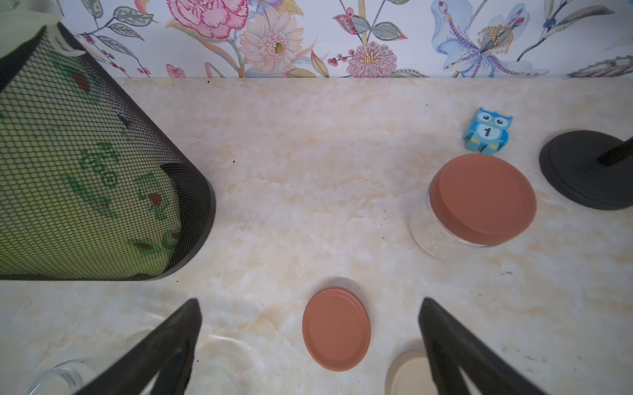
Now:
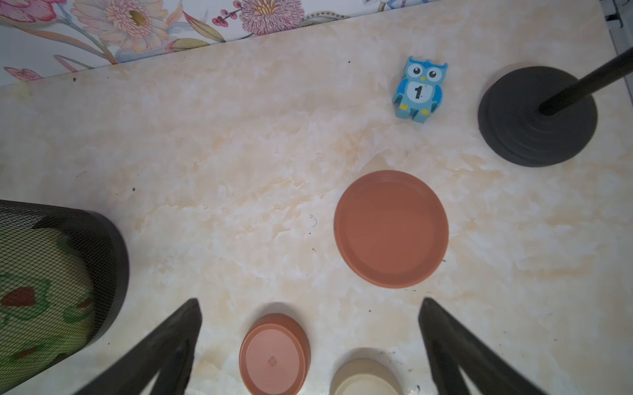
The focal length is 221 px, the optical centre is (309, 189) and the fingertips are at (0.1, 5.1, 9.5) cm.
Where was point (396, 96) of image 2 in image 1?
[467, 132]
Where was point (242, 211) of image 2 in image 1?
[322, 195]
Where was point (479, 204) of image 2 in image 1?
[544, 230]
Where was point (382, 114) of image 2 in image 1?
[453, 144]
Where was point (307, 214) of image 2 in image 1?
[380, 208]
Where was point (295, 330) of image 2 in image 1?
[361, 304]
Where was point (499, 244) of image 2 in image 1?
[566, 269]
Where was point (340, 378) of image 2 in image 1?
[397, 364]
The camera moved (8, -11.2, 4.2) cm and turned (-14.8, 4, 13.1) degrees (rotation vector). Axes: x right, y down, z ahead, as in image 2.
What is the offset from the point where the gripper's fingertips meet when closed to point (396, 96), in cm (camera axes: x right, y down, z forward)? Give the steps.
Same point in image 1: (467, 132)
Lens distortion: small
Corrected for the turn = (467, 132) rotated by (14.8, -4, -13.1) degrees = (438, 33)
Disparity in y = 33 - 96 = -63 px
Pixels from centre = 33 - 189 = -156 px
Depth = (focal length × move down - pixels from centre × move ahead) / disparity = (221 × (-11.2) - (-156) × 4.2) / (-63) = (-2475.2 - (-655.2)) / (-63) = -1820 / (-63) = 28.9 cm
Right of the camera ≈ 11.4 cm
Down from the camera ≈ -11.4 cm
Offset = (right, down, depth) - fingertips = (11.4, -11.4, 28.9) - (0.1, 5.1, 9.5) = (11.3, -16.5, 19.4) cm
Between the fingers? no
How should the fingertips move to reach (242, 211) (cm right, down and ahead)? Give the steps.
Same point in image 1: (322, 195)
Lens distortion: small
Corrected for the turn = (322, 195) rotated by (14.8, -4, -13.1) degrees = (301, 136)
Disparity in y = 136 - 211 = -75 px
Pixels from centre = 136 - 189 = -53 px
Depth = (focal length × move down - pixels from centre × move ahead) / disparity = (221 × (-11.2) - (-53) × 4.2) / (-75) = (-2475.2 - (-222.6)) / (-75) = -2252.6 / (-75) = 30.0 cm
Right of the camera ≈ -9.1 cm
Down from the camera ≈ 2.8 cm
Offset = (right, down, depth) - fingertips = (-9.1, 2.8, 30.0) - (0.1, 5.1, 9.5) = (-9.2, -2.3, 20.5) cm
Between the fingers? no
